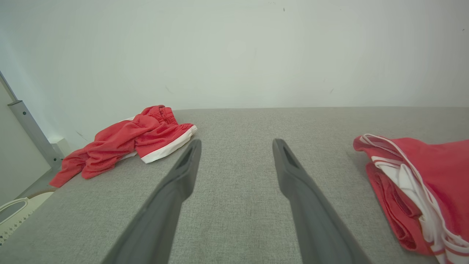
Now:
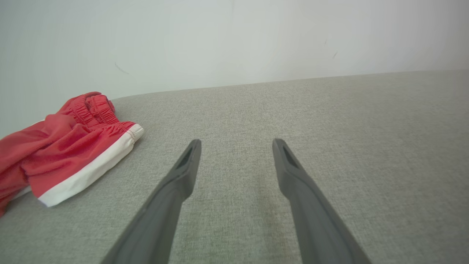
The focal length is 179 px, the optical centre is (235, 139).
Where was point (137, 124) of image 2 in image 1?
[194, 125]
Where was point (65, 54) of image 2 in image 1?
[131, 76]
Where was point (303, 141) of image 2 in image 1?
[290, 142]
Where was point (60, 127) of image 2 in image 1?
[155, 121]
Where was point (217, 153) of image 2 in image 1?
[240, 144]
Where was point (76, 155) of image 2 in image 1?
[165, 137]
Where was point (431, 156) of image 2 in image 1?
[364, 154]
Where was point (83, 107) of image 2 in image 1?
[159, 113]
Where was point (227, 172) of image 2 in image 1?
[245, 153]
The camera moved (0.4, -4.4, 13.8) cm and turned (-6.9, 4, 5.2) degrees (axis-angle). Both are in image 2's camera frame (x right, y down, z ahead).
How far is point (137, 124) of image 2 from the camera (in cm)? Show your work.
In image 1: (194, 125)
Lens distortion: small
Without the rotation = (194, 125) rotated by (6.9, -4, -5.2) degrees = (178, 107)
Parallax in x = 178 - 137 = 41 px
Pixels from centre = 178 - 235 = -57 px
Depth = (focal length * move right - pixels from centre * move ahead) / parallax = (179 * 0.4 - (-57) * 13.8) / 41 = (71.6 - (-786.6)) / 41 = 858.2 / 41 = 20.9 cm
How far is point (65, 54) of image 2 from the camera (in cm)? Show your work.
In image 1: (131, 76)
Lens distortion: too large to triangulate
Estimated depth ~ 44.6 cm
